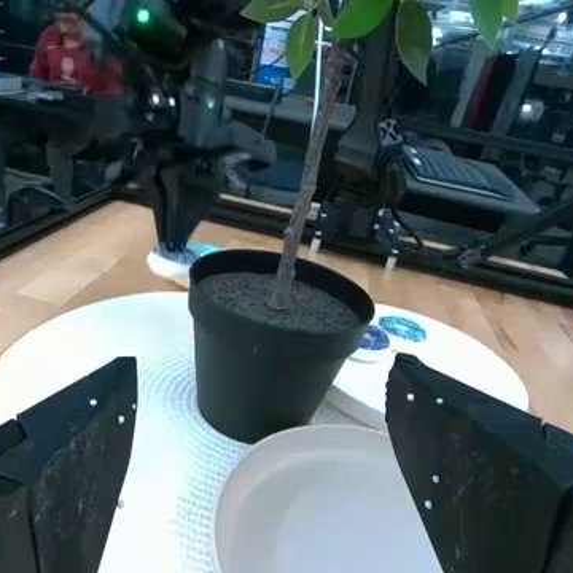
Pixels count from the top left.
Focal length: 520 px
Looking at the picture, is the white plate at <317, 514> down or up from the matte black round pot at <268, 366>? Just say which.
A. down
B. up
=> A
Is the white plate at <317, 514> left or right of the fingertips from this viewpoint?
A. right
B. left
=> A
Is the matte black round pot at <268, 366> to the right or left of the gripper in the image?
A. right
B. left
=> A
